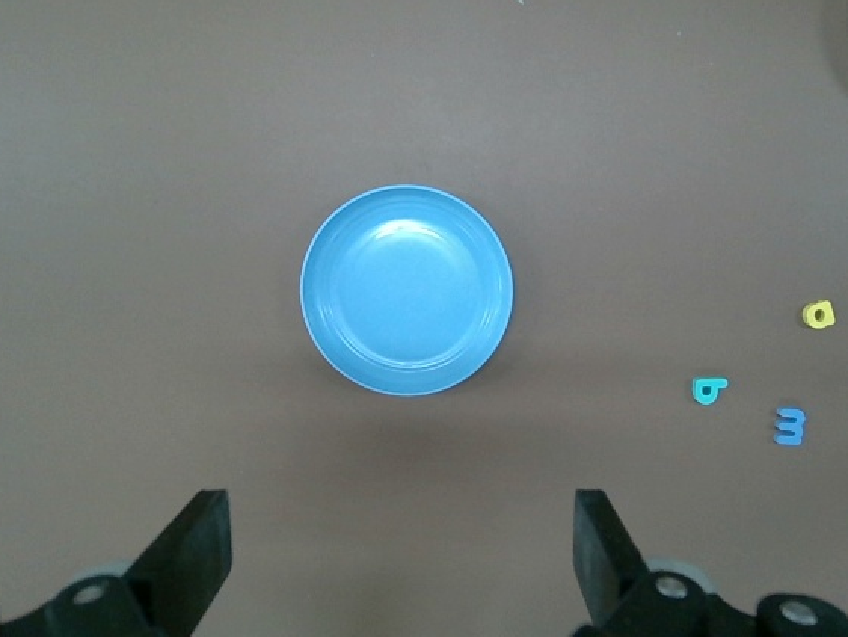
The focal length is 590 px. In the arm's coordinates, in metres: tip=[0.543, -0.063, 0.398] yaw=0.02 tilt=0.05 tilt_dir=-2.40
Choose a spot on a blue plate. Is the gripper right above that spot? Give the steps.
Blue plate: at (408, 278)
Spot straight below the gripper: (445, 296)
Error right in the image ~ -0.036 m
Error up in the image ~ 0.019 m
Image right, in the arm's axes = (cos(yaw), sin(yaw)) = (cos(0.02), sin(0.02)) = (1.000, 0.020)
Image up, in the arm's axes = (-sin(yaw), cos(yaw)) = (-0.020, 1.000)
Move = error right * image right + error up * image up = -0.036 * (1.000, 0.020) + 0.019 * (-0.020, 1.000) = (-0.036, 0.018) m
Target = tip + move = (0.543, -0.063) + (-0.036, 0.018) = (0.507, -0.045) m
Length of the move = sqrt((-0.036)**2 + 0.018**2) = 0.040 m
Lined up (within 0.02 m)? 0.040 >= 0.02, so no
